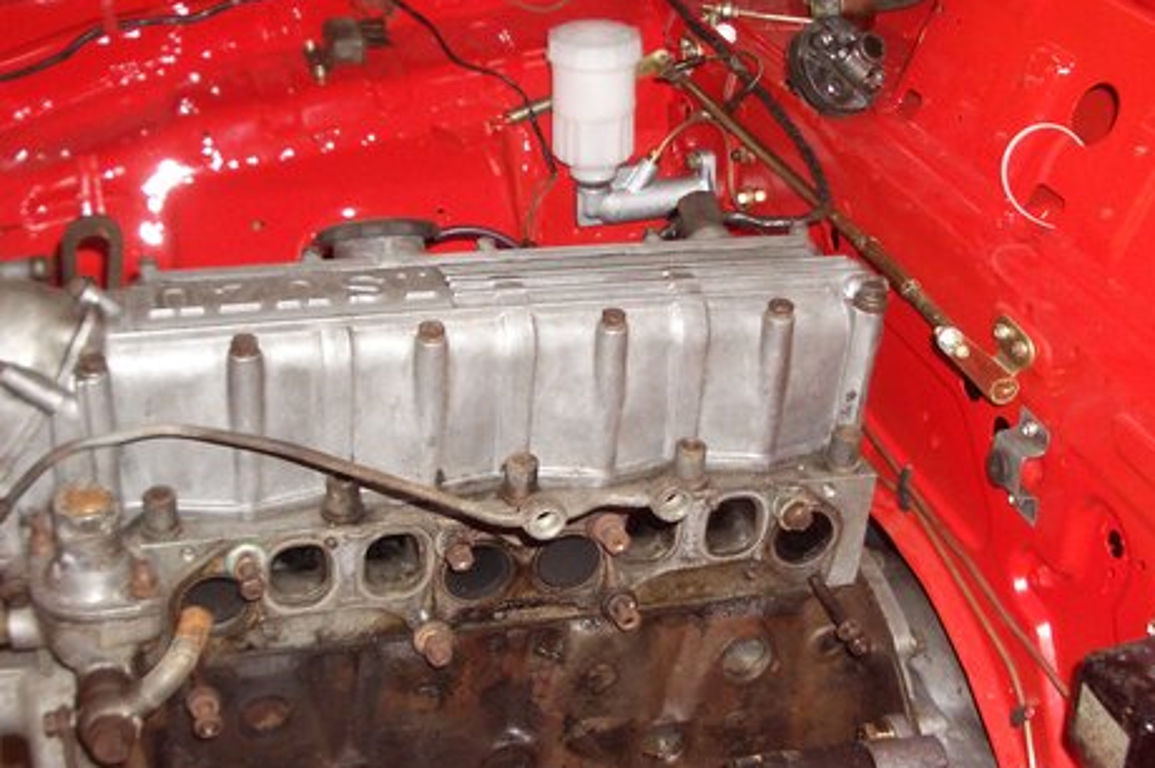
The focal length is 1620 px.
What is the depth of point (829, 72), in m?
1.137
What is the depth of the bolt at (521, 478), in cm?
85.8
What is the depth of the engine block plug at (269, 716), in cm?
91.0
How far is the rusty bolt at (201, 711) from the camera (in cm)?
83.8
